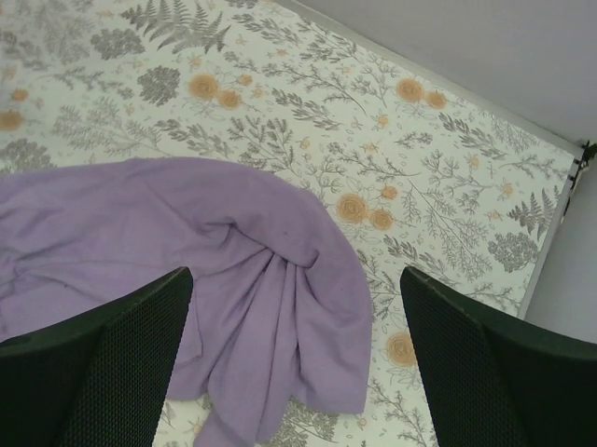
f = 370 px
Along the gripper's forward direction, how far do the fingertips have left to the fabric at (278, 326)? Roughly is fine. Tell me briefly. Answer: About 9cm along the axis.
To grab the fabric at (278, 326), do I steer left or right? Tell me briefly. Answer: Easy: left.
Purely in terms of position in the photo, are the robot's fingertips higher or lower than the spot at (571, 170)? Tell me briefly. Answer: The robot's fingertips are lower in the photo.
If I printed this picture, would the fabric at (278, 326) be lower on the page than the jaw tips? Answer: Yes.
